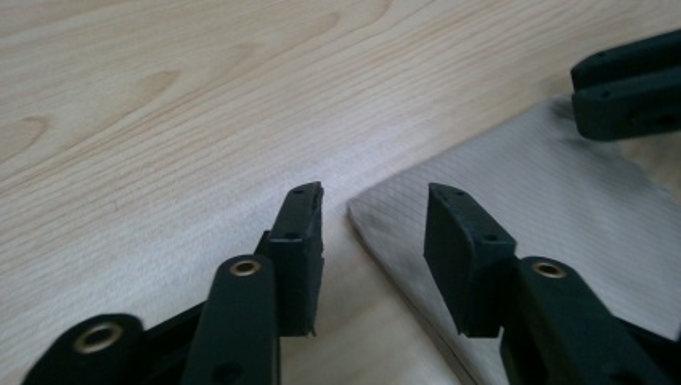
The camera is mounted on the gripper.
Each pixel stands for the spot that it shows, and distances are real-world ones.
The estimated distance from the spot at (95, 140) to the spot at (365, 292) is 11.5 cm.
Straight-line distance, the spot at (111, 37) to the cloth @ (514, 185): 18.6 cm.
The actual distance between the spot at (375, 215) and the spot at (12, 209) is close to 12.3 cm.
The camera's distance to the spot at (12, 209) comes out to 11.6 cm.
